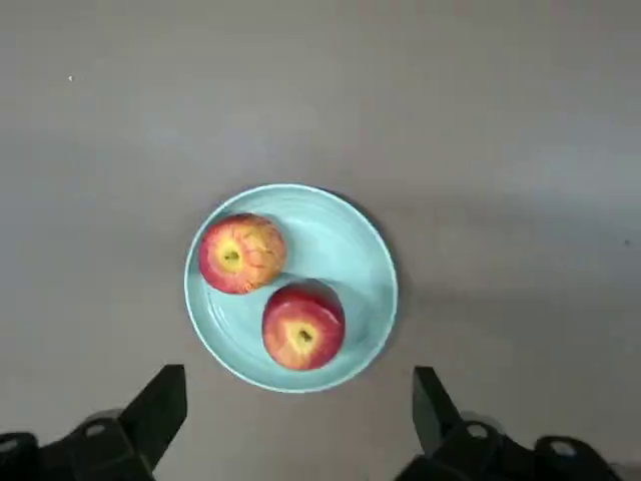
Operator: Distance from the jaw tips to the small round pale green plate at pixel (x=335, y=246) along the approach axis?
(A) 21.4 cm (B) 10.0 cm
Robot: (A) 21.4 cm
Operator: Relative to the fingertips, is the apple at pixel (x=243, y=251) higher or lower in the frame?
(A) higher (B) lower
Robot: (A) higher
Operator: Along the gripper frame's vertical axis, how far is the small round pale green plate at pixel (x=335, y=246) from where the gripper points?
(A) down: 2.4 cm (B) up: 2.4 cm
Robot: (B) up: 2.4 cm
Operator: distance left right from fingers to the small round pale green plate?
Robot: Right: 1.7 cm
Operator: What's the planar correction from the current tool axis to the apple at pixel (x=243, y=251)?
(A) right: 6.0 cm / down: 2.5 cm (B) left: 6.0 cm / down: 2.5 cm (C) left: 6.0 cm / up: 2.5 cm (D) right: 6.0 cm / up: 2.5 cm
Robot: (C) left: 6.0 cm / up: 2.5 cm
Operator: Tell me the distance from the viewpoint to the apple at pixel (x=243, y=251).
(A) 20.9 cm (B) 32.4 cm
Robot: (B) 32.4 cm
